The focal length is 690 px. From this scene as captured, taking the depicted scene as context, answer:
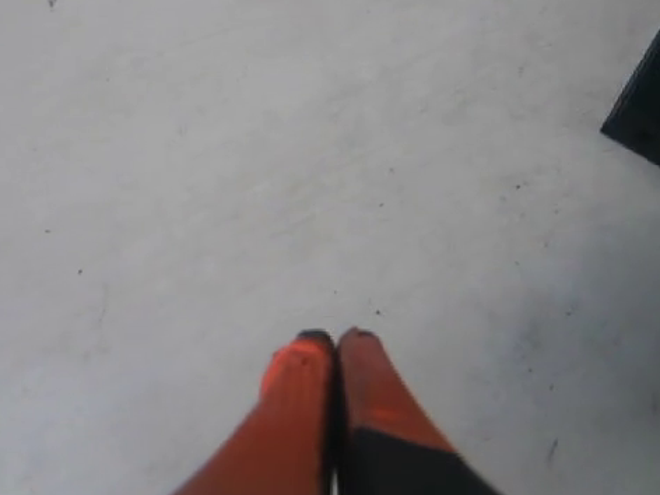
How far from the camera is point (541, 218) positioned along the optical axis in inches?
10.24

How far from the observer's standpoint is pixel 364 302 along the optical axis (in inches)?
9.88

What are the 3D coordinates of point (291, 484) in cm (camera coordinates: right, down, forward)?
(-0.4, 2.5, 7.4)

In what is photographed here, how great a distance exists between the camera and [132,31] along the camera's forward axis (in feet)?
0.890

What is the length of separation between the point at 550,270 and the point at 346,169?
0.277 ft

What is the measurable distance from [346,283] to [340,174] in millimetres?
42

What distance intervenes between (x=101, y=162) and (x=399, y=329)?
5.00 inches

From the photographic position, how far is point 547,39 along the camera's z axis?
277 mm

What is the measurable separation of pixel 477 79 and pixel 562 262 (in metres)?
0.079

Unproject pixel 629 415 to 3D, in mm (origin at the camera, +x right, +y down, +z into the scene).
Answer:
(104, 58, 246)

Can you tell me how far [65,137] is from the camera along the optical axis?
0.854 feet

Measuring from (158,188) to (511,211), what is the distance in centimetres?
13.3

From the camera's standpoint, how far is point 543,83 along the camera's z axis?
273mm

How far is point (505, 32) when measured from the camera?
277 mm

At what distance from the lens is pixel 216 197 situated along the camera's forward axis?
25.7 centimetres

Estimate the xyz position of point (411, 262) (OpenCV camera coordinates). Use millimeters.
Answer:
(30, 5, 255)

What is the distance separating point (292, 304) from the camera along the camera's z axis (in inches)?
9.83

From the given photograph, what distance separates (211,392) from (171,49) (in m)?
0.133

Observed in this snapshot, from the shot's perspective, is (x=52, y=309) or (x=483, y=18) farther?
(x=483, y=18)

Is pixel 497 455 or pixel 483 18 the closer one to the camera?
pixel 497 455
